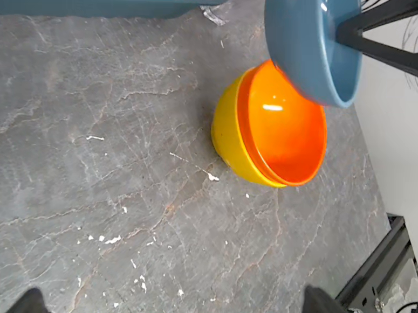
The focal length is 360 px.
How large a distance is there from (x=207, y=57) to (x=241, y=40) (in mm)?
77

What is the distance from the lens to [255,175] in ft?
1.099

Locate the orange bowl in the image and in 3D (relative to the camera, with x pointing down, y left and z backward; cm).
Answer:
[284, 127], at (-3.0, -7.8, -38.8)

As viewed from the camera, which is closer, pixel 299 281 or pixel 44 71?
pixel 44 71

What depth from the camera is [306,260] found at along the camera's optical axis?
47.3 centimetres

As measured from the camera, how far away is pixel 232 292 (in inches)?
14.59

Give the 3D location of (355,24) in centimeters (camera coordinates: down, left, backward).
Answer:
(-9.9, -11.5, -28.5)

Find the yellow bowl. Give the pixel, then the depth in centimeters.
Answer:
(228, 127), 33.4 centimeters

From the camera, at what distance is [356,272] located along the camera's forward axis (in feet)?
1.839

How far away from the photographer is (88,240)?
267 mm

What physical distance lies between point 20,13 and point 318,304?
24.3cm

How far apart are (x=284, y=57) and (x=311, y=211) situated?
0.296 metres

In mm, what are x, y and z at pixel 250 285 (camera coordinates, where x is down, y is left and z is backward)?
(117, -39, -390)

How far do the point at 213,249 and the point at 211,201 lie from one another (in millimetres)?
41

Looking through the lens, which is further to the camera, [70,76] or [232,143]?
[232,143]

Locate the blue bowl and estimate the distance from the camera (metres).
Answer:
(307,31), 0.223 metres

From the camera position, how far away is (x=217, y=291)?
0.356 metres

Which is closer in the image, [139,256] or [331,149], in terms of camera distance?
[139,256]

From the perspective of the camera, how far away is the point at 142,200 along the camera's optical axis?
30.6 centimetres

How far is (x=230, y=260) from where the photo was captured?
374 millimetres
